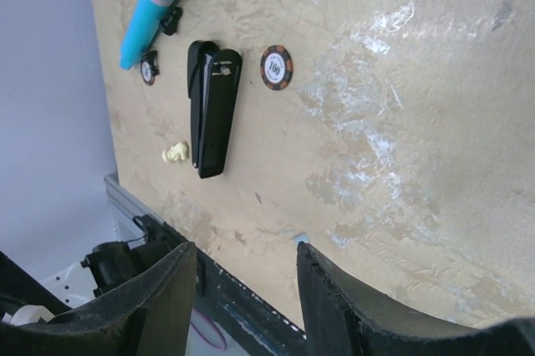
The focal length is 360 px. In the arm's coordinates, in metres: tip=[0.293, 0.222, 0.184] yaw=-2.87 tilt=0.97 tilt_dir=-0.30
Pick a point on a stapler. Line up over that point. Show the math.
Stapler: pixel (215, 63)
Spot straight below the gripper: (439, 187)
Offset right in the image ≈ -0.218 m
Offset up in the image ≈ 0.085 m
Image right, in the arm's axes = (cos(yaw), sin(yaw)) = (cos(-2.87), sin(-2.87)) = (-0.963, -0.268)
Image up, in the arm's axes = (-sin(yaw), cos(yaw)) = (0.268, -0.963)
Move = offset right × image right + offset up × image up = -0.218 × (-0.963, -0.268) + 0.085 × (0.268, -0.963) = (0.233, -0.023) m
Target = tip + move = (0.293, 0.222) + (0.233, -0.023) = (0.526, 0.199) m
Distance to move = √(0.233² + (-0.023)²) = 0.234 m
Lined up to begin with (within 0.02 m)? 0.234 ≥ 0.02, so no
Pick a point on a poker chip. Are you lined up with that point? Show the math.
Poker chip: pixel (276, 62)
Spot straight below the gripper: (439, 187)
Offset right in the image ≈ -0.157 m
Offset up in the image ≈ 0.084 m
Image right, in the arm's axes = (cos(yaw), sin(yaw)) = (cos(-2.87), sin(-2.87)) = (-0.963, -0.268)
Image up, in the arm's axes = (-sin(yaw), cos(yaw)) = (0.268, -0.963)
Move = offset right × image right + offset up × image up = -0.157 × (-0.963, -0.268) + 0.084 × (0.268, -0.963) = (0.174, -0.039) m
Target = tip + move = (0.293, 0.222) + (0.174, -0.039) = (0.467, 0.183) m
Distance to move = √(0.174² + (-0.039)²) = 0.178 m
Lined up (within 0.02 m)? 0.178 ≥ 0.02, so no
